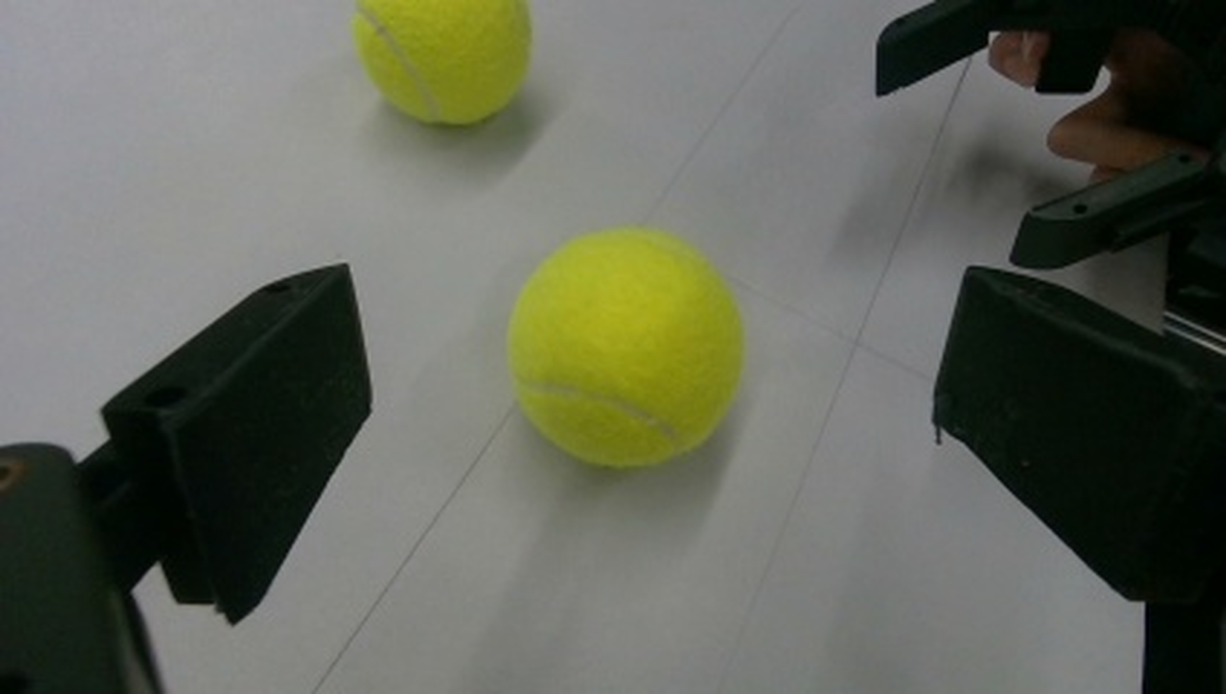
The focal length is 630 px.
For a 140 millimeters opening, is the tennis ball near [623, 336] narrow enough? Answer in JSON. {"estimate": true}
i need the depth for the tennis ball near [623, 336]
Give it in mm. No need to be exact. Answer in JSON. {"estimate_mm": 148}
